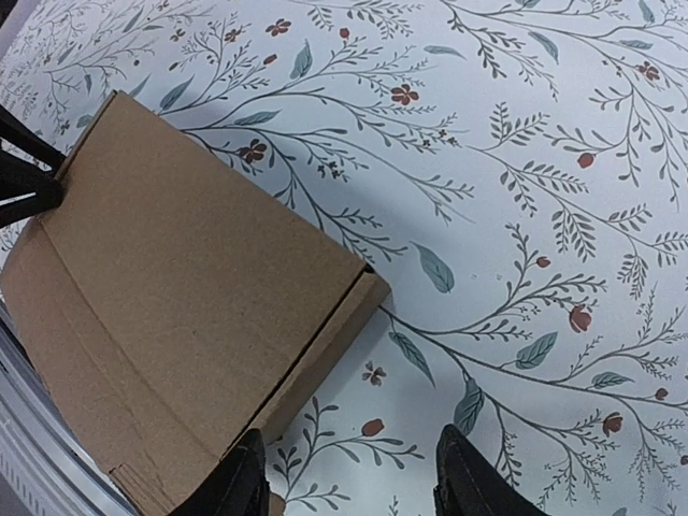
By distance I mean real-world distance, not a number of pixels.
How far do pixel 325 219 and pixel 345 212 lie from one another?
0.42 inches

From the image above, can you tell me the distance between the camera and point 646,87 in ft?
0.50

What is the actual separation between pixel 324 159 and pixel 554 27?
0.17m

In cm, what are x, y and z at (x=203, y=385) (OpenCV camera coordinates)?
(-5.2, 4.8, 12.2)

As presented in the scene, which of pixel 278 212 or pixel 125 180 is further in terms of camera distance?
pixel 125 180

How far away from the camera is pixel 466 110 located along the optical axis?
174 mm

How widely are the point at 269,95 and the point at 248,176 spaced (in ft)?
0.17

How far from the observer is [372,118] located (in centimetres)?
18.3

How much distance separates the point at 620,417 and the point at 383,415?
118 mm

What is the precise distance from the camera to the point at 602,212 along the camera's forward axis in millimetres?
150

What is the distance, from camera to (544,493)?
0.13 m

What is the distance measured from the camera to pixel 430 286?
0.532 feet

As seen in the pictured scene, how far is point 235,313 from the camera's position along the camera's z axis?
12.5 centimetres

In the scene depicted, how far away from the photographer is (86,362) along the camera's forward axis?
0.13 meters

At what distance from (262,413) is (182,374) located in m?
0.04

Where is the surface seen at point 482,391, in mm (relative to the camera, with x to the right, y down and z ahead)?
(61, 61, 149)

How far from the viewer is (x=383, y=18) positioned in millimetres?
195

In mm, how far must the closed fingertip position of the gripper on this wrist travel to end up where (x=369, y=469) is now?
76

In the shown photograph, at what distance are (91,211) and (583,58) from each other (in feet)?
0.93

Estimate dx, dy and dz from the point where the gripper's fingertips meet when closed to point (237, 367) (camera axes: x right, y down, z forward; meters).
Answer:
(-0.039, -0.014, 0.028)

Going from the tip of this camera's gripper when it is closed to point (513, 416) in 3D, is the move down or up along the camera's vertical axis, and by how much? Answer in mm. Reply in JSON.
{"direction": "down", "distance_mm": 20}

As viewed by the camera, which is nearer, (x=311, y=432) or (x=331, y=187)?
(x=311, y=432)

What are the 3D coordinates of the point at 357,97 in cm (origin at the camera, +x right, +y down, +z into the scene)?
(0.6, -8.6, 18.7)

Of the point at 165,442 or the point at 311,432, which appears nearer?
the point at 165,442

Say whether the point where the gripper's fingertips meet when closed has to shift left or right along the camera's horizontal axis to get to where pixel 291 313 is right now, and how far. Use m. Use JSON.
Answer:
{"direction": "left", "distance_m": 0.019}
